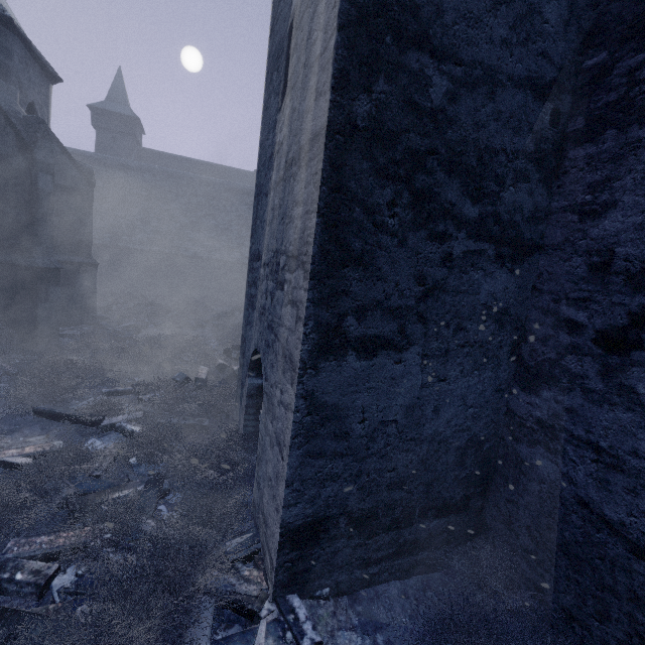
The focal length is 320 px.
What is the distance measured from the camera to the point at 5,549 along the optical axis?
9.84 feet

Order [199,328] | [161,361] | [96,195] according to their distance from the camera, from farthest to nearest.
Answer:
[96,195]
[199,328]
[161,361]

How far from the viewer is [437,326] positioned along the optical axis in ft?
9.81

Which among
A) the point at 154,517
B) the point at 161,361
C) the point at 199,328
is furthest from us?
the point at 199,328

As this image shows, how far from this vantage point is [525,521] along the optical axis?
3.26 m

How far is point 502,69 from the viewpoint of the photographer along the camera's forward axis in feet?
9.03

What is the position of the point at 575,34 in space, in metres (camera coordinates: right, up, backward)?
(2.33, 2.65, -2.96)

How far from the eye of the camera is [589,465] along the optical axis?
278 cm

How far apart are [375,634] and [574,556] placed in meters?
1.89

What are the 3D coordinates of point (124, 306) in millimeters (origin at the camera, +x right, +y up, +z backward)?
(-8395, 662, -13672)

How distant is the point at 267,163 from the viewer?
4438 mm

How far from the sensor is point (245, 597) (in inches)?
113

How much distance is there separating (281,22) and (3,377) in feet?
27.3

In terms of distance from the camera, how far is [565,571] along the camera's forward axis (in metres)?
2.89

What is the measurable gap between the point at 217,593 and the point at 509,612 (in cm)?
266

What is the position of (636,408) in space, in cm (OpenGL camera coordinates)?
(244, -67, -250)

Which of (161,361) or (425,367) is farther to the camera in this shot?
(161,361)

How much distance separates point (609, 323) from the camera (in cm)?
271

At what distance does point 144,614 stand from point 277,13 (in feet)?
22.3

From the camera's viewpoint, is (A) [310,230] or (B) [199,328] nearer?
(A) [310,230]

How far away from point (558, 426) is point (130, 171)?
28.5m

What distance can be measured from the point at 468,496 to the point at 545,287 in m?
2.37

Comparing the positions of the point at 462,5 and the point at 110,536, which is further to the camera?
the point at 110,536
